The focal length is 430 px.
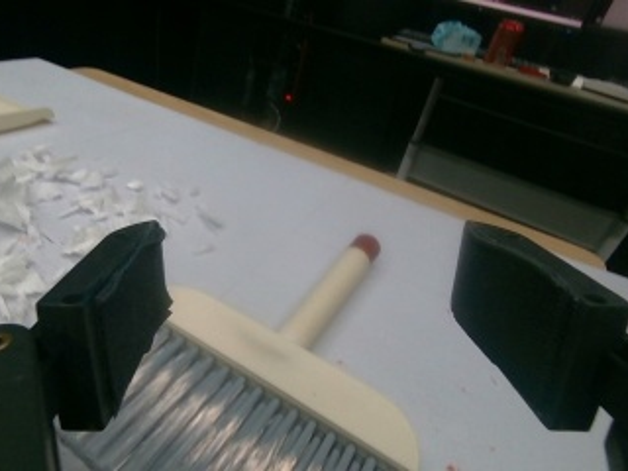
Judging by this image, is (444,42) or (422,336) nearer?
(422,336)

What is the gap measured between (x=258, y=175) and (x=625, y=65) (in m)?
1.517

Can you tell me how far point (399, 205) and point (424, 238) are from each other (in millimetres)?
62

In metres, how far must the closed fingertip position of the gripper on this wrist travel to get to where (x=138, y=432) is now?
0.126

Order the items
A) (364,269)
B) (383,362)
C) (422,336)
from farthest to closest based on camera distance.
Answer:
(364,269) → (422,336) → (383,362)

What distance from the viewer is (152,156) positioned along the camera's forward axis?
42.0cm

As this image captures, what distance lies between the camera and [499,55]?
3.941ft

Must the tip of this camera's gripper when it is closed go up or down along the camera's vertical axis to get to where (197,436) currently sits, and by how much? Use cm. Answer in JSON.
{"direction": "down", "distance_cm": 8.2}

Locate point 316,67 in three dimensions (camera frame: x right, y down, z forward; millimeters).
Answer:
(10, -751, 1912)

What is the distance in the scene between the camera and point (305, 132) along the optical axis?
80.18 inches

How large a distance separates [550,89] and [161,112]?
0.939m

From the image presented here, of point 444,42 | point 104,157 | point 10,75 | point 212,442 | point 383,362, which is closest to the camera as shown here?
point 212,442

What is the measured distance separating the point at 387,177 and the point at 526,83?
2.333ft

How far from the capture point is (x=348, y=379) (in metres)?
0.215

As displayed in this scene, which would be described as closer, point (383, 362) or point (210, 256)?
point (383, 362)

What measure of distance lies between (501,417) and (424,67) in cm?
102.4

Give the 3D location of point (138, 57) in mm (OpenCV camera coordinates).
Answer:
(-551, -558, 1289)

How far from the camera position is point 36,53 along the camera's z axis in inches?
37.81

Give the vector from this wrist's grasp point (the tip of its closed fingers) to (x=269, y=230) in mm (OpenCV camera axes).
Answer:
(-36, -11, 242)

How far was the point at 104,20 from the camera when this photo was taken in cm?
111.3

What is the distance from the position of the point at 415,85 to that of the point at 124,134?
1.401 m

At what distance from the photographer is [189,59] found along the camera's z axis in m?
1.519

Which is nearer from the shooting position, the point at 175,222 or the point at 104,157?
the point at 175,222

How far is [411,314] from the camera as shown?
0.308 metres

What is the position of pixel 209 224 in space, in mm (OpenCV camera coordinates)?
(-85, -9, 339)

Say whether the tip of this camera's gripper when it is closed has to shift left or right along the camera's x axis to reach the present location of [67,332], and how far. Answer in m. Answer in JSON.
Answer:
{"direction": "left", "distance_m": 0.036}

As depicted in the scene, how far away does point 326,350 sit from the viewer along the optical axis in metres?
0.257
